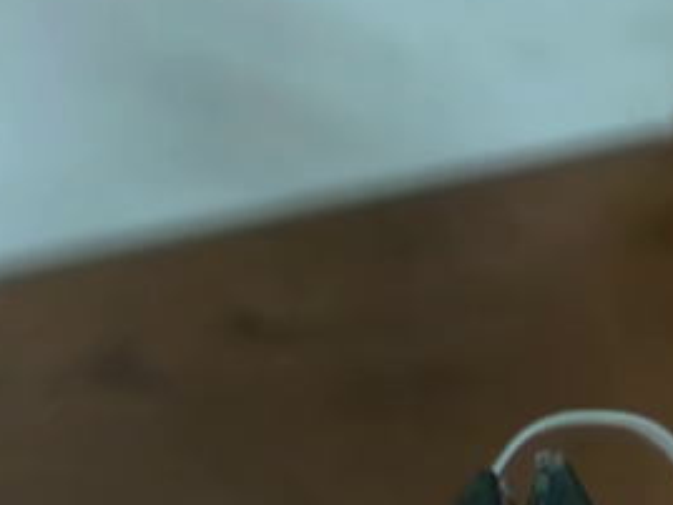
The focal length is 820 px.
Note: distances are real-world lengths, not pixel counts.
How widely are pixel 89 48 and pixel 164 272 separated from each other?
157 millimetres

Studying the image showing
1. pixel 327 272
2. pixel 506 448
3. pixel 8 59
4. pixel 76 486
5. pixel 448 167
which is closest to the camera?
pixel 8 59

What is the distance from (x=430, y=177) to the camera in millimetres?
594

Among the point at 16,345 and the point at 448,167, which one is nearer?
the point at 16,345

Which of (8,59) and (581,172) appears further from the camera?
(581,172)

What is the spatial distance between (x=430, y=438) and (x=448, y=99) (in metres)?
0.224

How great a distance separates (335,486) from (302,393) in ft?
0.193

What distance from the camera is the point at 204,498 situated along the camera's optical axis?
1.515 ft

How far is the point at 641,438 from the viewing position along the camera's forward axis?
19.79 inches

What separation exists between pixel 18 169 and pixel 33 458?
153mm

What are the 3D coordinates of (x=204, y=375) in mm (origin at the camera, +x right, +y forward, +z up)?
(-73, 498, -72)

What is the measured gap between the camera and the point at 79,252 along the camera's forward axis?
1.742 ft

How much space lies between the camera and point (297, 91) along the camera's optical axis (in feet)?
1.619

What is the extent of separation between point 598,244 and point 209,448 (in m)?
0.303

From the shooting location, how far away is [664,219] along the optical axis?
0.598m

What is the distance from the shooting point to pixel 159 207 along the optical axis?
54.2 cm

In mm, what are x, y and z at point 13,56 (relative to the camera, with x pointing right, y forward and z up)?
(-144, 409, 90)

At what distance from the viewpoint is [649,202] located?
0.606 m

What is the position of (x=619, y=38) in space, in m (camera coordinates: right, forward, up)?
(0.200, 0.551, 0.152)

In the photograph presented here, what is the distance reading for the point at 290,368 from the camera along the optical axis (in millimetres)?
505

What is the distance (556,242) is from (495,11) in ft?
0.578

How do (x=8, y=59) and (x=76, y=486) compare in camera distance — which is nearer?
(x=8, y=59)

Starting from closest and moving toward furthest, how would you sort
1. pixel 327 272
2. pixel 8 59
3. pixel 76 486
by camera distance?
pixel 8 59, pixel 76 486, pixel 327 272
